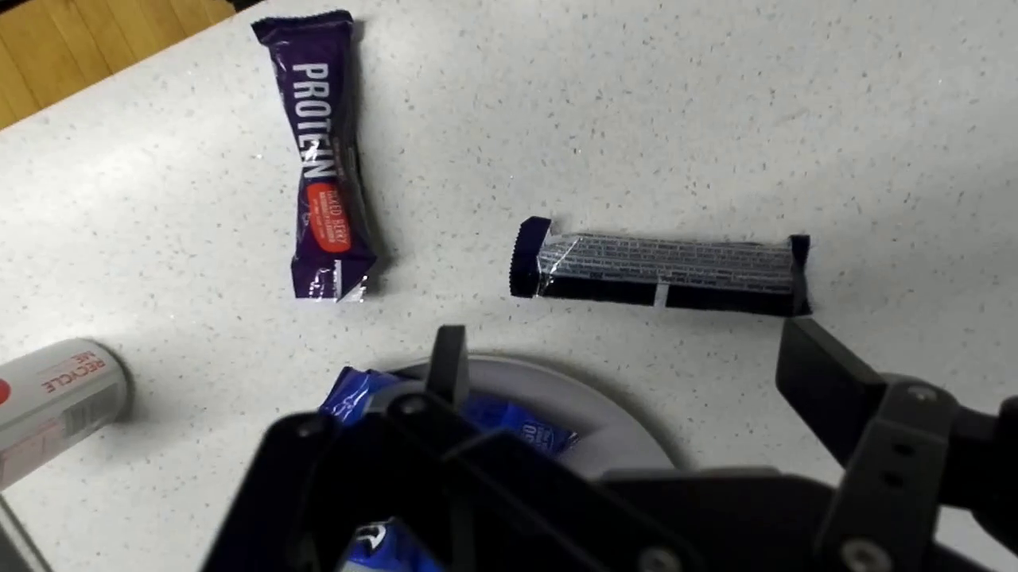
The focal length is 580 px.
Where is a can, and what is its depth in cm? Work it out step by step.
Location: (61, 382)
Edges: (17, 359), (71, 445)
Span in the image = √((71 − 17)² + (445 − 359)²) = 102 px
Real span ≈ 5.3 cm
Distance = focal length × real span ÷ span in the image = 580 × 5.3 ÷ 102 = 30.1 cm
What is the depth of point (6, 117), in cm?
121.5
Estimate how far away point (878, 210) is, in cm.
31.1
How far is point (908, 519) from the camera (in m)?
0.074
